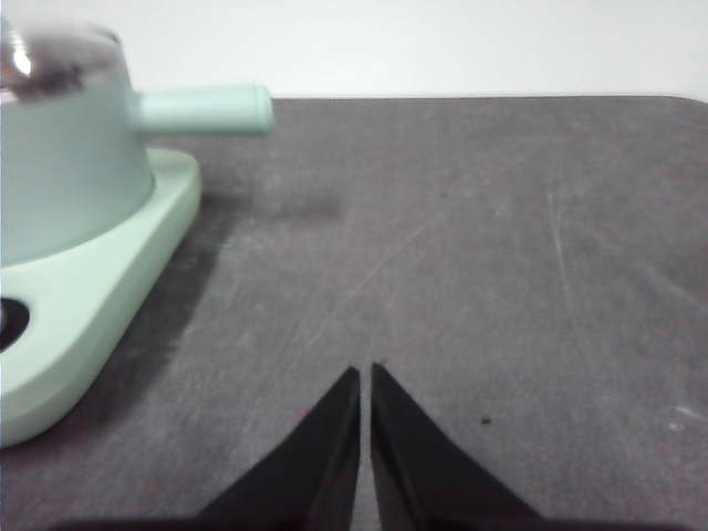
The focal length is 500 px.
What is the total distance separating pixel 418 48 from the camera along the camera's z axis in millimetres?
661

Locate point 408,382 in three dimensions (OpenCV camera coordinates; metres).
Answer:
(0.025, 0.064, 0.271)

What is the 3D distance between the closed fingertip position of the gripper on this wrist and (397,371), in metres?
0.158

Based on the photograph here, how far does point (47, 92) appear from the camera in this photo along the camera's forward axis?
239 mm

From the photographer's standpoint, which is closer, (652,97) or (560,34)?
(560,34)

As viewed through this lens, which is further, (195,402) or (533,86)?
(533,86)

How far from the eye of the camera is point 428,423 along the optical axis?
0.092 m

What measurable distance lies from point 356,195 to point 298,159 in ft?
0.325

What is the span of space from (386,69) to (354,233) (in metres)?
0.369

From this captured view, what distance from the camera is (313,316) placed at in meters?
0.314

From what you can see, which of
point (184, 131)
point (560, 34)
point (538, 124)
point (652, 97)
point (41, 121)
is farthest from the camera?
point (652, 97)

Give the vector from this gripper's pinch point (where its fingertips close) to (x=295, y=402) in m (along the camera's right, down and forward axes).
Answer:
(-0.036, 0.042, 0.136)

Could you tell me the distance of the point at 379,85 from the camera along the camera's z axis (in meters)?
0.686

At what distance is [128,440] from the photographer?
240 millimetres

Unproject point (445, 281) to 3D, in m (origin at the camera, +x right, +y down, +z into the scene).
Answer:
(0.057, 0.012, 0.345)

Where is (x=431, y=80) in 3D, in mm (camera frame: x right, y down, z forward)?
(94, -251, 683)

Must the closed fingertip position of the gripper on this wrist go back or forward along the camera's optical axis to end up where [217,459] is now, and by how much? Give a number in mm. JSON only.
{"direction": "forward", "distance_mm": 109}

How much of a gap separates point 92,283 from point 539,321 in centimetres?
25.4

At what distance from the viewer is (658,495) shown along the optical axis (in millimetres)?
218

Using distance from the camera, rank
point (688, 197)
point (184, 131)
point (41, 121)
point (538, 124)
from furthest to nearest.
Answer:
point (538, 124), point (688, 197), point (184, 131), point (41, 121)

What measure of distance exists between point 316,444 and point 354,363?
0.652ft

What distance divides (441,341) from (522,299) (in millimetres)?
71

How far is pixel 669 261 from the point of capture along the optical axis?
0.365m

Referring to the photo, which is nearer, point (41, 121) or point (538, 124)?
point (41, 121)

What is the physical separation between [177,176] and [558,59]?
54.5cm

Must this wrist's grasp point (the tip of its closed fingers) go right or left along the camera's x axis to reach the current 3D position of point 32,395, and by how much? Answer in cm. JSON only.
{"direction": "left", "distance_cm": 13.6}

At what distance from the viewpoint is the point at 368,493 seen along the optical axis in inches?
8.59
